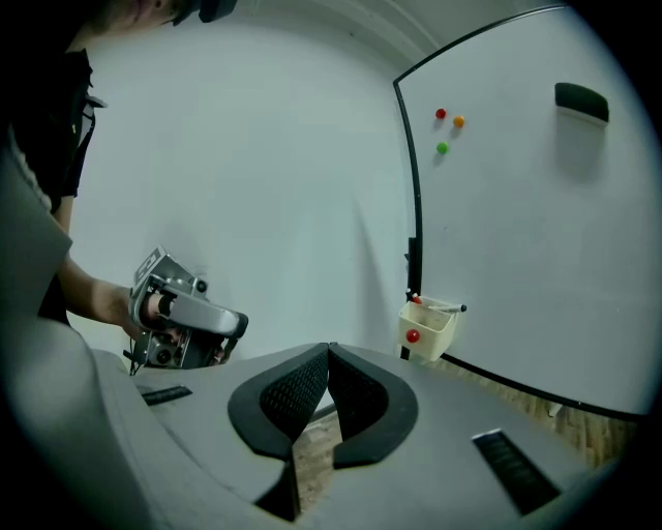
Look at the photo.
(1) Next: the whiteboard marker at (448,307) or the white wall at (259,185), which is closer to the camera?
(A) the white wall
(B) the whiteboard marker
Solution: B
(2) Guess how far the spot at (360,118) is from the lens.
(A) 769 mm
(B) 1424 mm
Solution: A
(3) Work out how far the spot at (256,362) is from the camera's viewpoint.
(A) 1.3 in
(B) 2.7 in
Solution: B
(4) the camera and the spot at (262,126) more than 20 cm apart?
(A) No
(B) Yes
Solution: B
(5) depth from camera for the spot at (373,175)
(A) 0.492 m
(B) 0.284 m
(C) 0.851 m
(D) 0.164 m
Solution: C
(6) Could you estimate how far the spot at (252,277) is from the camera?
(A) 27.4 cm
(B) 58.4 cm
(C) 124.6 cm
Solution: B
